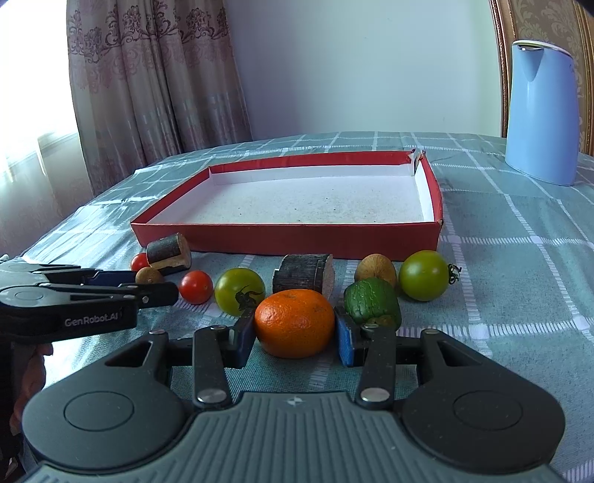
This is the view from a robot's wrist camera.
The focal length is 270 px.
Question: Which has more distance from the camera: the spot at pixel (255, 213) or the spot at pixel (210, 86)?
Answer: spot at pixel (210, 86)

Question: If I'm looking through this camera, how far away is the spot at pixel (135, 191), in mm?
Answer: 530

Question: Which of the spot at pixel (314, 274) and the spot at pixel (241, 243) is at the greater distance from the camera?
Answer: spot at pixel (241, 243)

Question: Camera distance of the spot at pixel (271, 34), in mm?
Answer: 1036

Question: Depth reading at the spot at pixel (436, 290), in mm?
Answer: 154

